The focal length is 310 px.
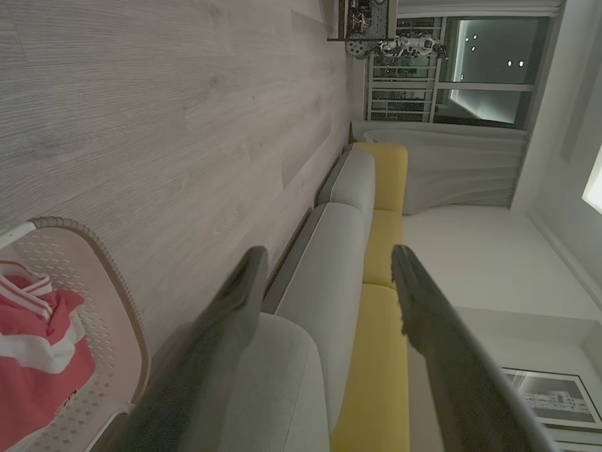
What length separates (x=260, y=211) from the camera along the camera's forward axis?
48.21 inches

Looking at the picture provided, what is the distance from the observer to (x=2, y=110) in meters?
0.403

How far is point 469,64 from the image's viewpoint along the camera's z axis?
3.220 m

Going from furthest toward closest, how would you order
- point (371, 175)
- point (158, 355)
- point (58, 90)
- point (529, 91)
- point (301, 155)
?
point (529, 91) > point (371, 175) > point (301, 155) > point (158, 355) > point (58, 90)

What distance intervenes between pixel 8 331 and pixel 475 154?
389.5 centimetres

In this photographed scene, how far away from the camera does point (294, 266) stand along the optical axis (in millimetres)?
1362

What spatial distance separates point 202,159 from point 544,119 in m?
3.738

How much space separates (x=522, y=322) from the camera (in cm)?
223.2

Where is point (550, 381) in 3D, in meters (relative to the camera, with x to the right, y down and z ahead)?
(1.761, 1.109, 1.989)

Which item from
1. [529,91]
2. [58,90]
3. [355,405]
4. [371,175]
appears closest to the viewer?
[58,90]

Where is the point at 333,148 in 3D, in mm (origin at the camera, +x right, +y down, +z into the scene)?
(263, -644, 2547)

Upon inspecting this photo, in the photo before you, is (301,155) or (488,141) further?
(488,141)

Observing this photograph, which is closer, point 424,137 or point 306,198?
point 306,198

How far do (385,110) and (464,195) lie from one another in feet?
4.590

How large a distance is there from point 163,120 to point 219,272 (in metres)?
0.457

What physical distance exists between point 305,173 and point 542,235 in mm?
2935

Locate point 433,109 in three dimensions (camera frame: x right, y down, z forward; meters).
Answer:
(1.561, -1.384, 3.491)

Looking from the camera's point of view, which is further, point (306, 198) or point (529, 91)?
point (529, 91)

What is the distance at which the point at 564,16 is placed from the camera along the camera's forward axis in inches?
100.84

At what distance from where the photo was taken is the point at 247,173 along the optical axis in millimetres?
1087

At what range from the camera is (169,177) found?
715mm

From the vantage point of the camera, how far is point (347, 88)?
9.884 feet

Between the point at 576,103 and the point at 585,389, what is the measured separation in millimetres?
2745
